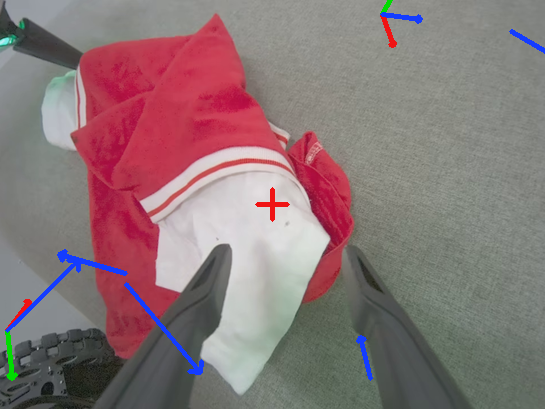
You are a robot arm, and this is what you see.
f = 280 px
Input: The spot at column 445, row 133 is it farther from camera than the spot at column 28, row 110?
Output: no
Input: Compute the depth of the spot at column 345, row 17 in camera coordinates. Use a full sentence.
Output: The camera sees the spot at column 345, row 17 at a depth of 252 mm.
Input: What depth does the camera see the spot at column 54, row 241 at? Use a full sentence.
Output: From where the picture was taken, the spot at column 54, row 241 is about 256 mm away.
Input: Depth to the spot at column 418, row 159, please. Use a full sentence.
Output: The camera sees the spot at column 418, row 159 at a depth of 179 mm.
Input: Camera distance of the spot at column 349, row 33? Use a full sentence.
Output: The camera is separated from the spot at column 349, row 33 by 240 mm.
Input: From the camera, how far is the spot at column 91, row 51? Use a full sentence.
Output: The camera's distance to the spot at column 91, row 51 comes out to 247 mm.
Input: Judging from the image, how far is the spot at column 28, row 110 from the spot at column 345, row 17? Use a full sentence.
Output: The real-world distance between the spot at column 28, row 110 and the spot at column 345, row 17 is approximately 380 mm.
